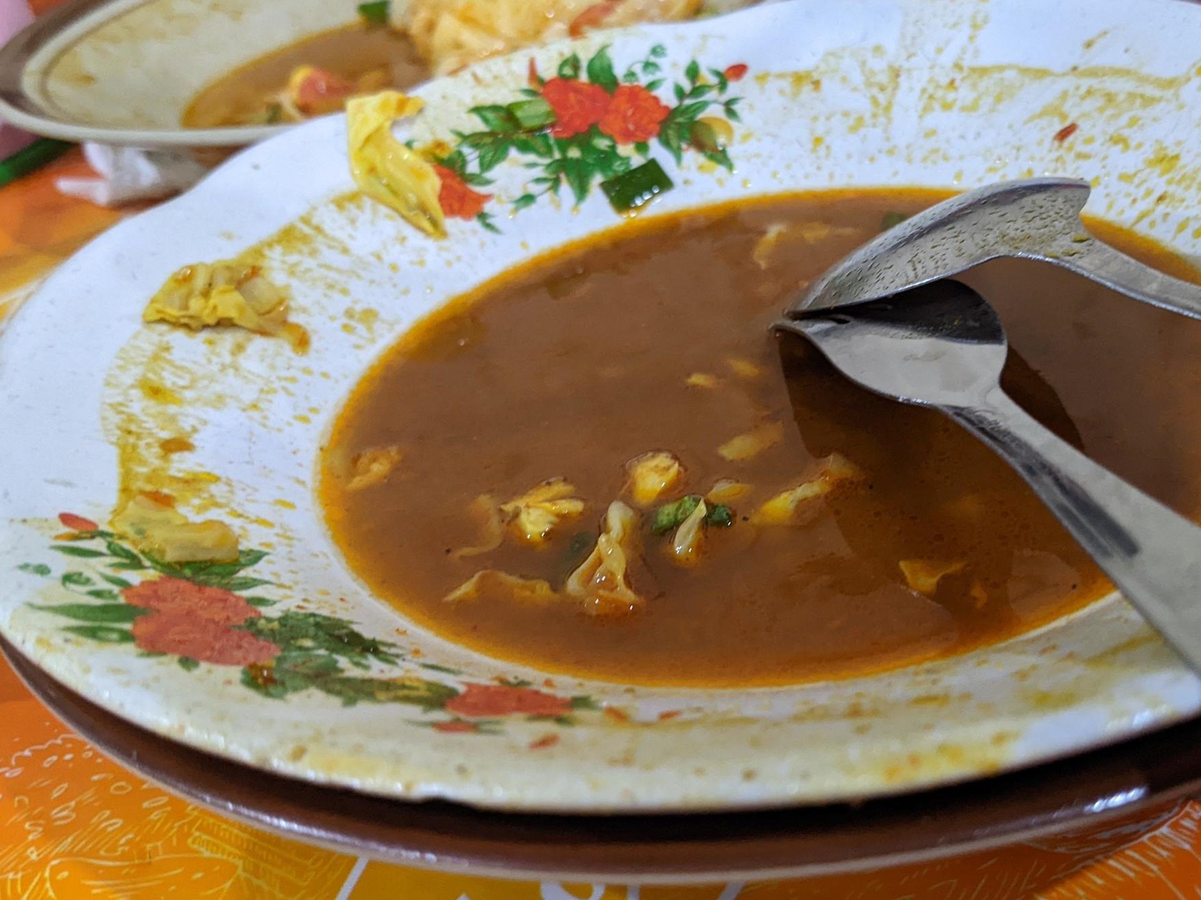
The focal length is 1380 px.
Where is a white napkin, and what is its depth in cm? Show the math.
Pixel: (133, 175)
Edges: (58, 181), (211, 169)
Apparent span = sqrt((211 - 58)^2 + (181 - 169)^2) = 153 px
Actual span: about 3.9 cm
Depth = focal length * actual span / apparent span = 1380 * 3.9 / 153 = 35.2 cm
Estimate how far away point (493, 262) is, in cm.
28.7
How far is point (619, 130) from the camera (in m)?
0.300
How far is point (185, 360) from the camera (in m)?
0.236
